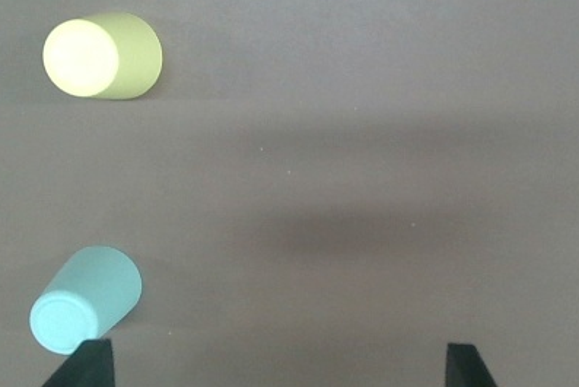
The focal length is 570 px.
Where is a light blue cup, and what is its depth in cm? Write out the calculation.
Pixel: (94, 289)
Edge pixels: (41, 343), (128, 257)
Size in the image = sqrt((128 - 41)^2 + (343 - 257)^2) = 122 px
True size ≈ 10.1 cm
Depth = focal length * true size / size in the image = 570 * 10.1 / 122 = 47.2 cm
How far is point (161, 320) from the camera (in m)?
0.542
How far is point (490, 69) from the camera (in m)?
0.494
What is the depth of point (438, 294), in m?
0.532
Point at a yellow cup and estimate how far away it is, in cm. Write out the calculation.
Pixel: (101, 56)
Edge pixels: (102, 13), (102, 98)
Size in the image = 98 - 13 = 85 px
True size ≈ 6.4 cm
Depth = focal length * true size / size in the image = 570 * 6.4 / 85 = 42.9 cm
